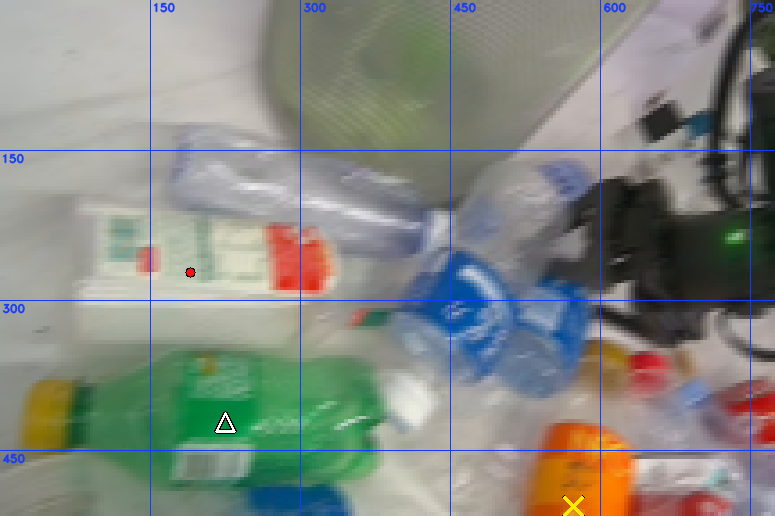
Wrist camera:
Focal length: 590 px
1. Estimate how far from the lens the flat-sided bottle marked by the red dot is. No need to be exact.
28 cm
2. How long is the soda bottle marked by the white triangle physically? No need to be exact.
16 cm
